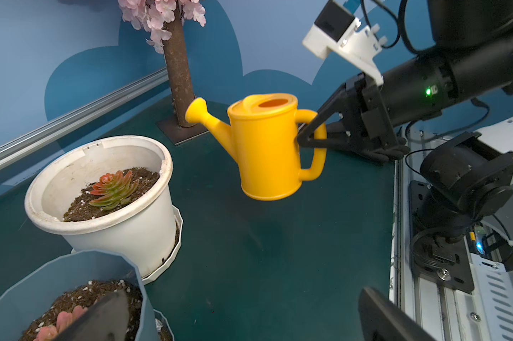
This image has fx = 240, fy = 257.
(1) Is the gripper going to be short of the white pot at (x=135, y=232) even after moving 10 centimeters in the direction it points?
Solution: Yes.
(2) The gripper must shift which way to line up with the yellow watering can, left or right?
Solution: right
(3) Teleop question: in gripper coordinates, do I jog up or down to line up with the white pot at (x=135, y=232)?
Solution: down
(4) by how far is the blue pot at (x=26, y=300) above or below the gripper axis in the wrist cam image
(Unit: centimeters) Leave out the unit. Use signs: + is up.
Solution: -12.0
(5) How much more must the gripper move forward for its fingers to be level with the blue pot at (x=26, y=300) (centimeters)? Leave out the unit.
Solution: 7.6
